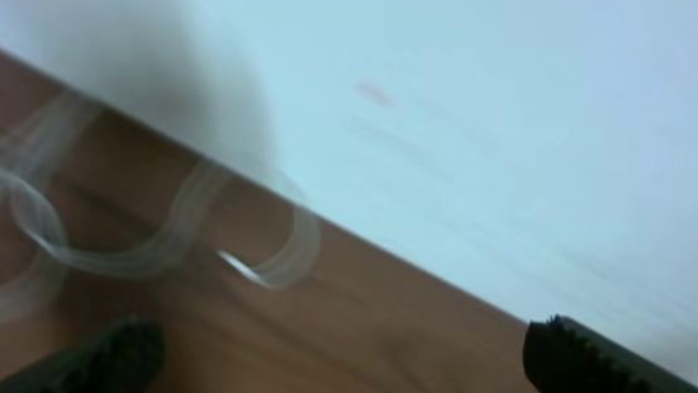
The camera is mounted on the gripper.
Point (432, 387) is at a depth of 16.6in.
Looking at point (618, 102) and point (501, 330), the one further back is point (501, 330).
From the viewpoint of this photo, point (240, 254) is 14.4in away.
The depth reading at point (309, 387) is 13.8in.
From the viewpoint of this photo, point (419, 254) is 17.9in away.
